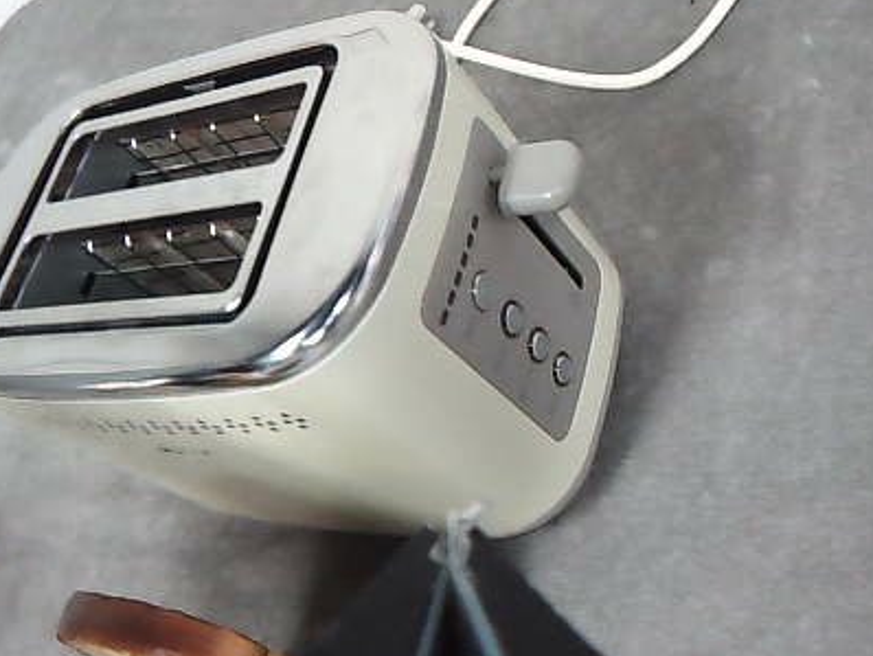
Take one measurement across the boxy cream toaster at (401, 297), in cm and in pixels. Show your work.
Physical size ≈ 28.4 cm
Endpoints: (36, 128), (611, 394)
Apparent size = √((611 - 36)² + (394 - 128)²) = 634 px
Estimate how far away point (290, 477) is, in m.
0.40
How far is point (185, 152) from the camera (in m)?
0.42
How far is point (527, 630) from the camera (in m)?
0.10
